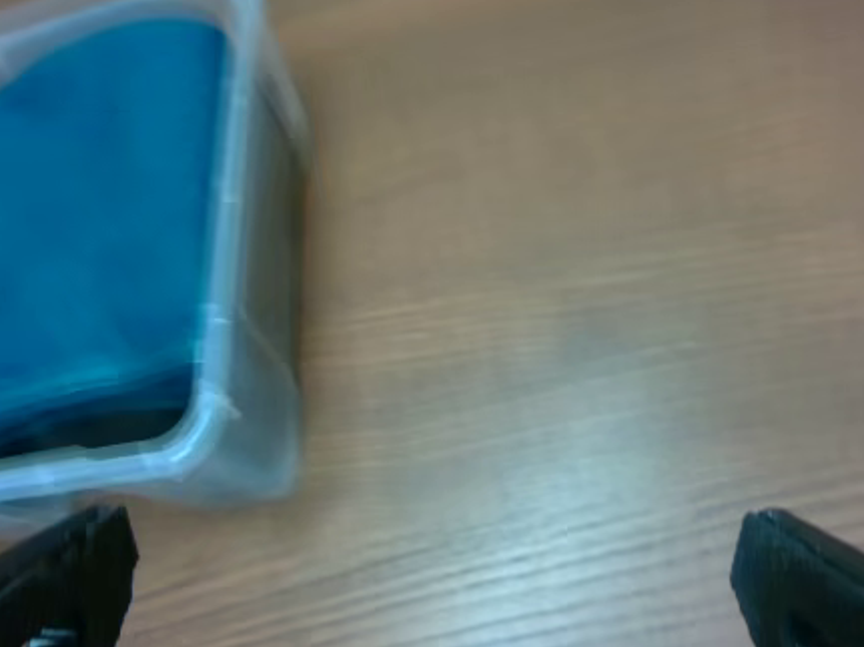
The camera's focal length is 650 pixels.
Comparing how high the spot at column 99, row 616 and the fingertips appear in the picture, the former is lower.
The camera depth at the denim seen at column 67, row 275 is 39 centimetres.
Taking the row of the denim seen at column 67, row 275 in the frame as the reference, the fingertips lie below it.
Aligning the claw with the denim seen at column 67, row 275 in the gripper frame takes 23 centimetres left and 8 centimetres down.
